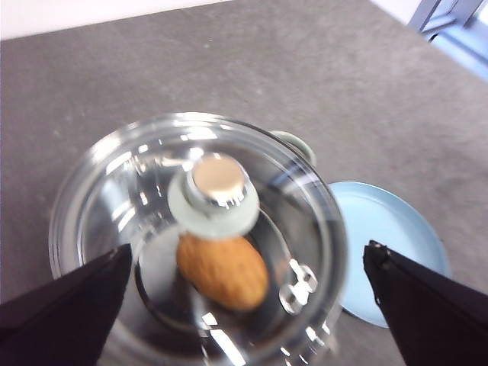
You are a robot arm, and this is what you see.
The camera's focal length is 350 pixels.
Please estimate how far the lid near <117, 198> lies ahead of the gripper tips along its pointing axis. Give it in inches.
6.8in
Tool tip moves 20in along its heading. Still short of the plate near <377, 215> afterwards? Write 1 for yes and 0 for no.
0
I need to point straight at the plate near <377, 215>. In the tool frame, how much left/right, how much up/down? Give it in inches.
right by 7.3in, down by 5.9in
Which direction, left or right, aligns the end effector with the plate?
right
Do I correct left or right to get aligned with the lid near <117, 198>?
left
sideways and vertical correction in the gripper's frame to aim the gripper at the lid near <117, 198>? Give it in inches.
left by 4.6in, down by 2.0in
